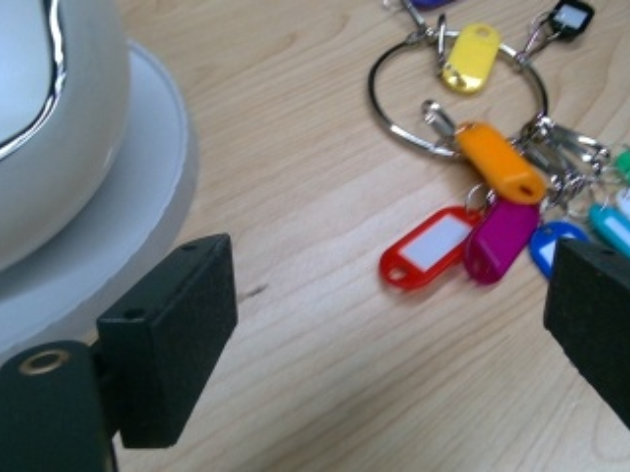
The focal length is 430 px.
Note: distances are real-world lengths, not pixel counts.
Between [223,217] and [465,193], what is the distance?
10.0cm

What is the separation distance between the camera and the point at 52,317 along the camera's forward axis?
0.450 feet

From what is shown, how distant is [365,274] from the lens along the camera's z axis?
0.158 metres

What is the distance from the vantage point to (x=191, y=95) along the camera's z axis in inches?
8.00

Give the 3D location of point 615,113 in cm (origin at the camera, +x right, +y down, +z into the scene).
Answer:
(15.0, -6.1, 20.0)

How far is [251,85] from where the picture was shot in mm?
207

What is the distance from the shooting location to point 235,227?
168 millimetres

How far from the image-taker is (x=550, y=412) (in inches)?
5.25

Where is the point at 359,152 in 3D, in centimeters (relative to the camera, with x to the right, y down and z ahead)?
(2.0, -3.7, 18.7)

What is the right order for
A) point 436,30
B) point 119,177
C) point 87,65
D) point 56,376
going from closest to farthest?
point 56,376 < point 87,65 < point 119,177 < point 436,30

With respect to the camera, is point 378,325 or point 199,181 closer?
point 378,325

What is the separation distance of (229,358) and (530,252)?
0.388ft

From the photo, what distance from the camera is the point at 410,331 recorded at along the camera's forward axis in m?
0.147

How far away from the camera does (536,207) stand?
0.535ft

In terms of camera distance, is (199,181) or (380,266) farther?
(199,181)

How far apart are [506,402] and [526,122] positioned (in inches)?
5.14

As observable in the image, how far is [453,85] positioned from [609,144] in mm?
78

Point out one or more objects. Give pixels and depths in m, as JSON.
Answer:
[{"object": "red tag", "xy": [426, 244], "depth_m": 0.158}]
